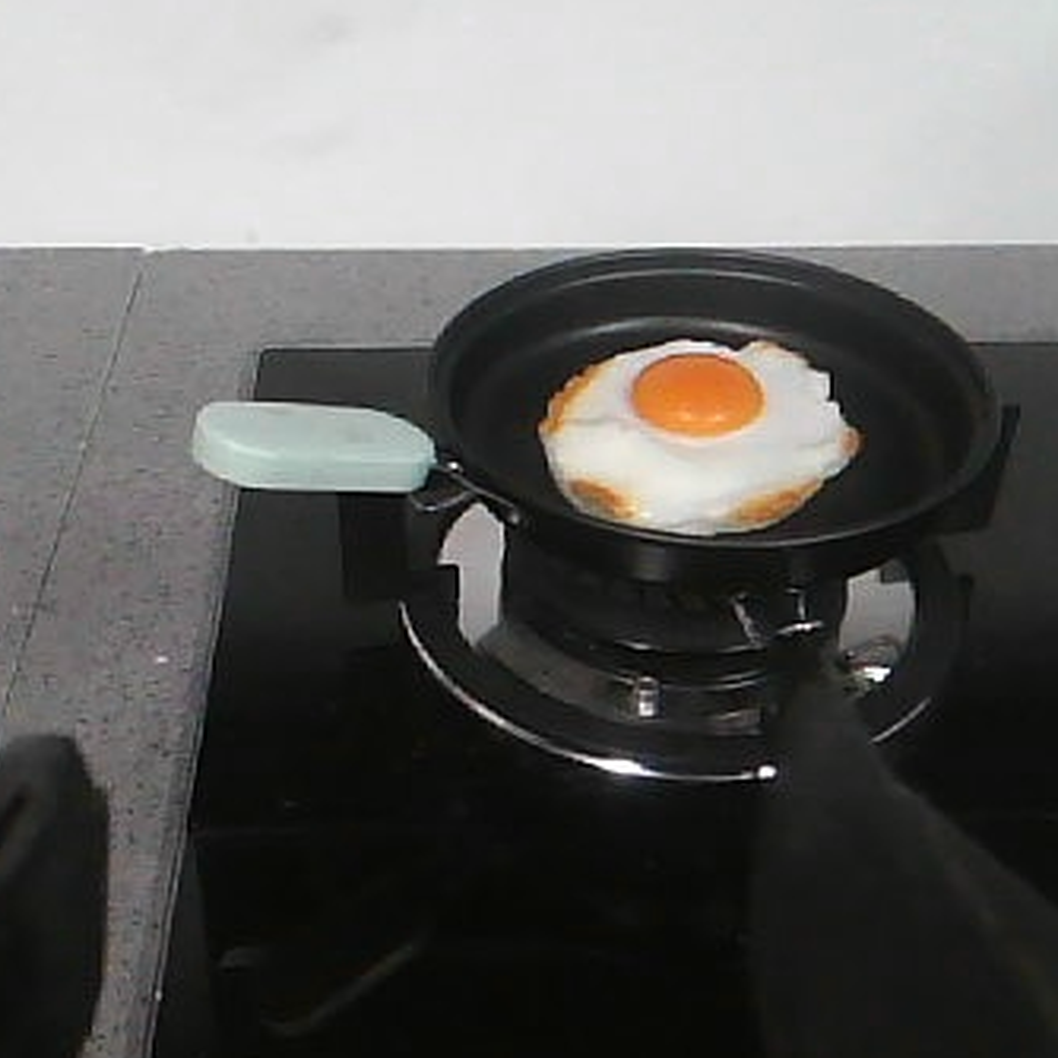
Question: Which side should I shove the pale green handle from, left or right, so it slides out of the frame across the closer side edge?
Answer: Right

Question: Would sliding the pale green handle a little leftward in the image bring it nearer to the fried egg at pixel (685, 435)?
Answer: No

